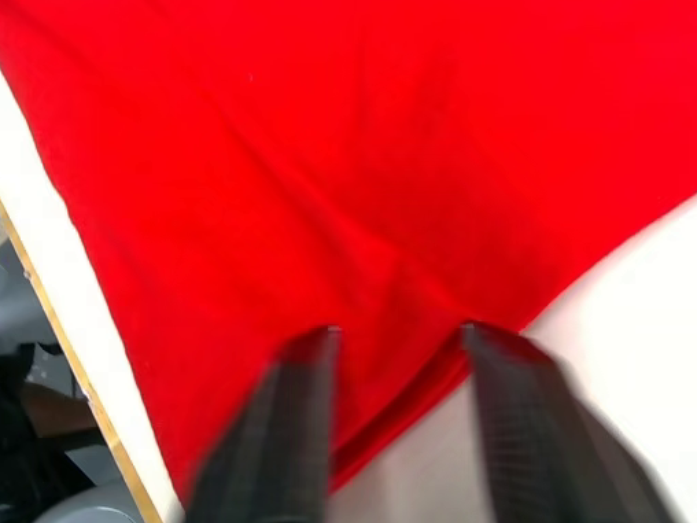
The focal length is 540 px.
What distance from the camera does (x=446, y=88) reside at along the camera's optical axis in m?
0.14

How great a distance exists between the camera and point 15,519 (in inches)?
11.81

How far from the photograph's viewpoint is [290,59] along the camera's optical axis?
0.546 ft

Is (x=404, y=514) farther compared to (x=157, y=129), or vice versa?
(x=157, y=129)

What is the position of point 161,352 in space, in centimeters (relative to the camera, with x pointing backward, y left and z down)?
(-13.0, 4.5, 2.2)

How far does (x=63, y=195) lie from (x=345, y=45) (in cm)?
9.6

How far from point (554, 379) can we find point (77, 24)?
0.20m

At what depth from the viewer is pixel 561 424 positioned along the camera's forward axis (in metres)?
0.07

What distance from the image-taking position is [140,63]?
0.590ft

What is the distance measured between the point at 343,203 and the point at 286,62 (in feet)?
0.19

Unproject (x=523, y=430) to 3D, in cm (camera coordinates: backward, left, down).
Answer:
(-6.9, -2.3, 2.2)

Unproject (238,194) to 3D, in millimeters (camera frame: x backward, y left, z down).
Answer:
(-145, 29, -18)

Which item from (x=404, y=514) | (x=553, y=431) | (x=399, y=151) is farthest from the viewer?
(x=399, y=151)

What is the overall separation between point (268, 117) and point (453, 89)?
2.08 inches

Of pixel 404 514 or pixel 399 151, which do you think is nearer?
pixel 404 514

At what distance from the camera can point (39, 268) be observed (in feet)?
0.54

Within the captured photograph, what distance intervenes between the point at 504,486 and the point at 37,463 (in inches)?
13.81

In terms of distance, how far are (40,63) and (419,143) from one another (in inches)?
5.71

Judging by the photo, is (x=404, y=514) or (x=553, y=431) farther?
(x=404, y=514)

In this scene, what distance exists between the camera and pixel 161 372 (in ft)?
0.42

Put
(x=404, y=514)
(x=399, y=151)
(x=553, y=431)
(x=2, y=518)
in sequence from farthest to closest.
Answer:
1. (x=2, y=518)
2. (x=399, y=151)
3. (x=404, y=514)
4. (x=553, y=431)

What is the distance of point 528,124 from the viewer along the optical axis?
0.13 m

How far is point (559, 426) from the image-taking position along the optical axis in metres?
0.07
